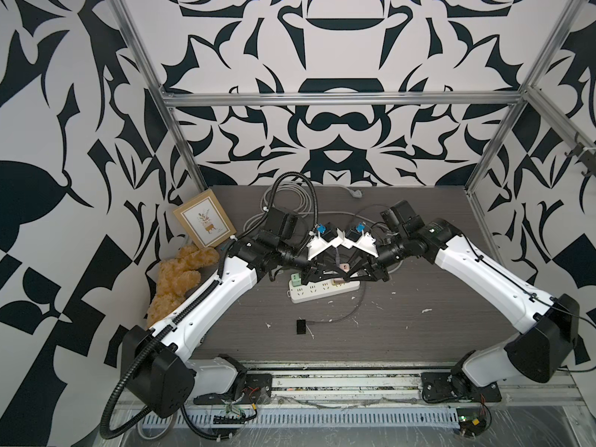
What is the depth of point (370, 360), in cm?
80.5
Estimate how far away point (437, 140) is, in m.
1.095
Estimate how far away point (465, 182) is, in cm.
126.8
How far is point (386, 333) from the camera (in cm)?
85.9
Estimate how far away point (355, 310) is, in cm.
88.7
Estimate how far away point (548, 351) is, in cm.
40.4
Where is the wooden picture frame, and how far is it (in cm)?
(203, 218), 98.6 cm
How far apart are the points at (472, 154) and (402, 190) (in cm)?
30.4
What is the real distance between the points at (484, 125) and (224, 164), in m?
1.023
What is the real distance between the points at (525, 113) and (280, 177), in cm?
90.0
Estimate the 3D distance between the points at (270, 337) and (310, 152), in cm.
69.5
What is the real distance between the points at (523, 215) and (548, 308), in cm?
62.9
